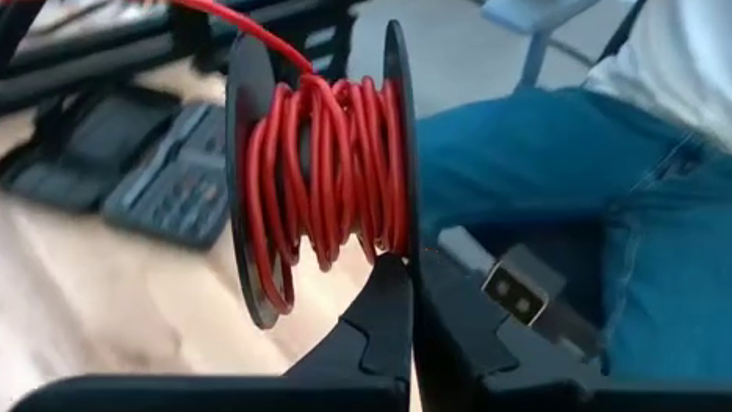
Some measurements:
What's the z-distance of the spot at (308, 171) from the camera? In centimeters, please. about 11.0 cm
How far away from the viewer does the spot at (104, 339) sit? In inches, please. about 13.3 in
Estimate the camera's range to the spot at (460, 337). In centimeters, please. about 6.9 cm
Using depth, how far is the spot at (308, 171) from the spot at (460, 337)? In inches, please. about 2.1 in
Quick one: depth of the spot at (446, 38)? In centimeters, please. about 221.7 cm
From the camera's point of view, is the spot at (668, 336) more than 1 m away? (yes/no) no
